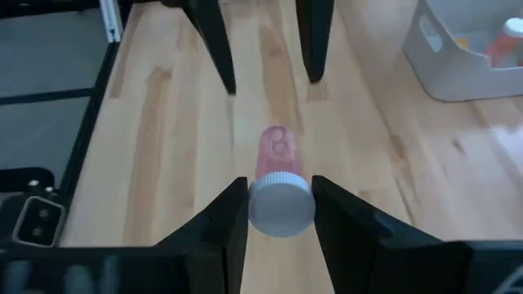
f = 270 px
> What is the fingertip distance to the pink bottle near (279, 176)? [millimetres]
Estimated at 14 millimetres.
